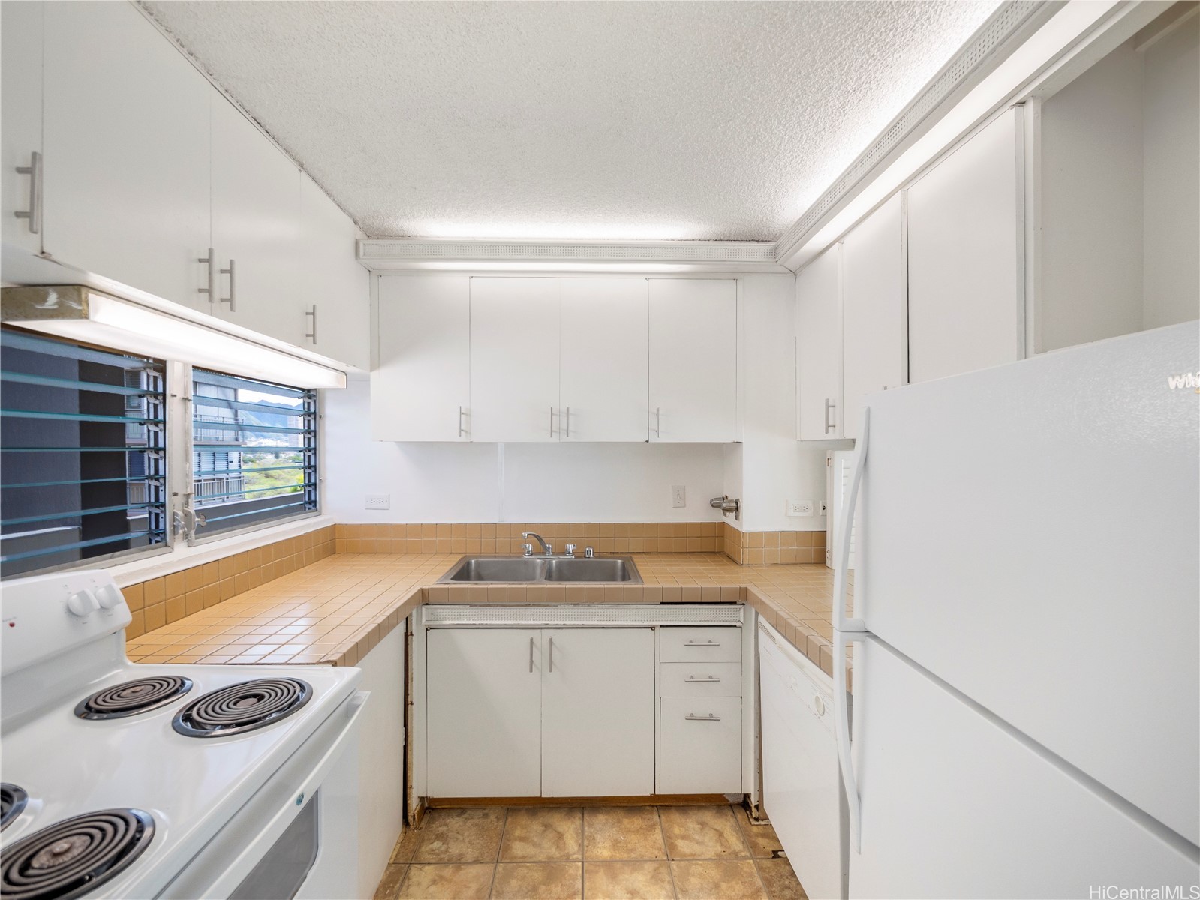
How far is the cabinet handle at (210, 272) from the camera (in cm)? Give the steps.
Endpoints: (208, 247), (208, 302)
Physical size ≈ 14.6 cm
Apparent size = 302 - 247 = 55 px
Focal length ≈ 490 px
Depth = focal length * physical size / apparent size = 490 * 14.6 / 55 = 130.1 cm
